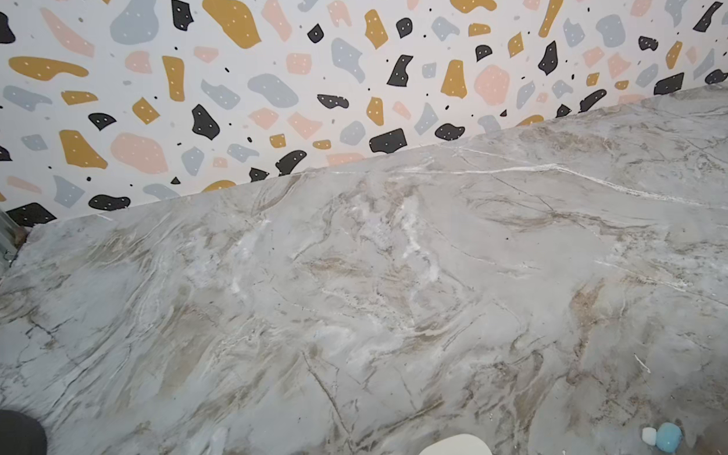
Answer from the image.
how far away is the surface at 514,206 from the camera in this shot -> around 47.4 centimetres
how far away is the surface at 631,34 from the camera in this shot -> around 57.1 centimetres
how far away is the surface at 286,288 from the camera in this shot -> around 43.3 centimetres
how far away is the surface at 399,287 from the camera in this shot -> around 40.9 centimetres
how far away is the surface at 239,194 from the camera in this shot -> around 57.0 centimetres
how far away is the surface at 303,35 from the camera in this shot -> around 51.4 centimetres
